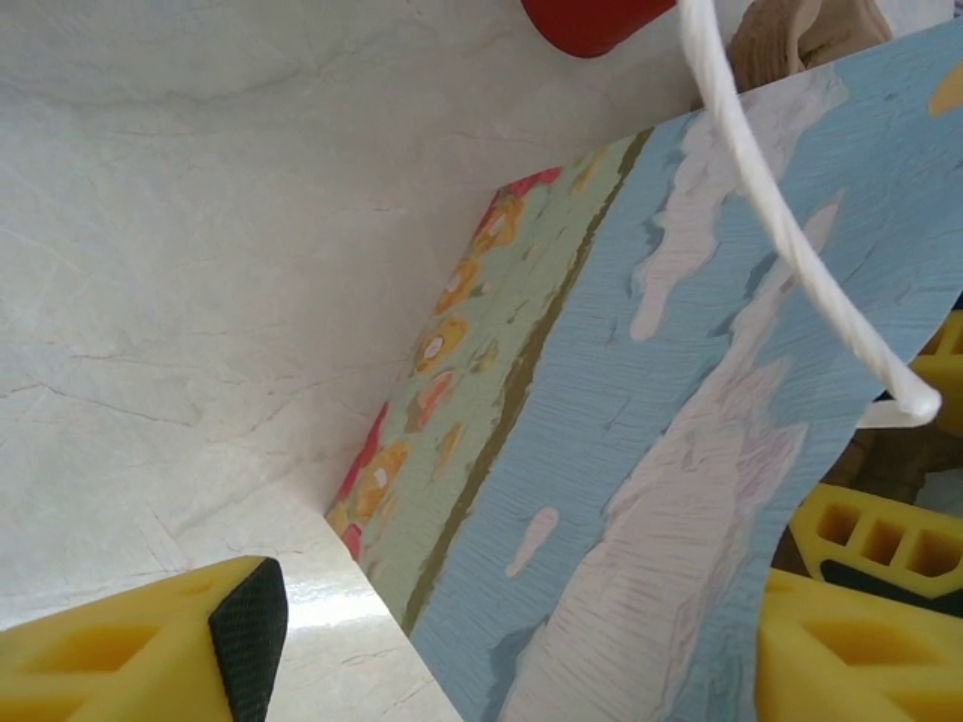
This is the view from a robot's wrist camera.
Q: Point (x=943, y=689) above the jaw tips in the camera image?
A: no
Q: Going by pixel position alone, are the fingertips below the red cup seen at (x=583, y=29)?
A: yes
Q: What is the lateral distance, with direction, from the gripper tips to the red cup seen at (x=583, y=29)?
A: 0.064 metres right
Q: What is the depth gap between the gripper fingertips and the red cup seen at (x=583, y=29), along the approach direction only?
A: 0.322 metres
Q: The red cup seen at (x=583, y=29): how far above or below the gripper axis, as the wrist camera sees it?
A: 0.097 metres up
